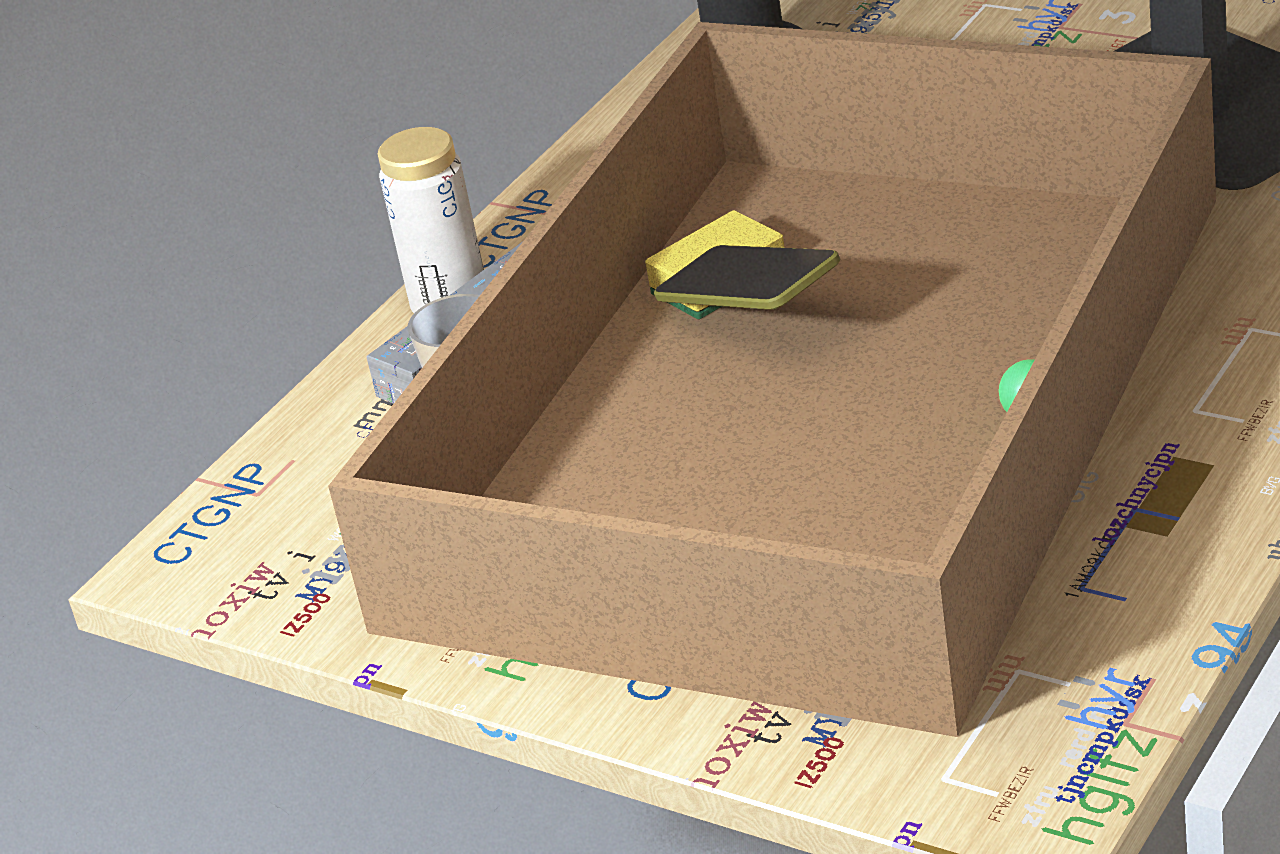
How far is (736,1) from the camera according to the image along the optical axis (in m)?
2.259

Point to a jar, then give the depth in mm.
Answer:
(429, 213), 2056 mm

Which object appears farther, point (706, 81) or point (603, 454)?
point (706, 81)

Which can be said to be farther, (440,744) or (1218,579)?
(440,744)

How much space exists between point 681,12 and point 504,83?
0.303 m

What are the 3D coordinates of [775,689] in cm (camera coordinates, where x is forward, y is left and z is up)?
(170.7, -8.1, -15.8)

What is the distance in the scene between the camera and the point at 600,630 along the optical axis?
1739 millimetres

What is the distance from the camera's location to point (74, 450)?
11.637 feet

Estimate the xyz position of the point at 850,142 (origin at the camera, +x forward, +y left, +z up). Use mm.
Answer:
(2183, -162, 219)

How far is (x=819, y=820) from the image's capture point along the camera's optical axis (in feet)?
5.346

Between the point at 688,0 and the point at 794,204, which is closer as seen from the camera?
the point at 794,204

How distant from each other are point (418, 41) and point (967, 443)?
2.551 m

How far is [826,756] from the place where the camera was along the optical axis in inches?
65.81

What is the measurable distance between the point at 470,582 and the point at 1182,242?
59.8 cm

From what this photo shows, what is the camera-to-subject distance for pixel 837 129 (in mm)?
2180

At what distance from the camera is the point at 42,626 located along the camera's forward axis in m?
3.262

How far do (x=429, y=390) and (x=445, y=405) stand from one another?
0.026m

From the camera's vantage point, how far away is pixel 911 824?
1615 millimetres
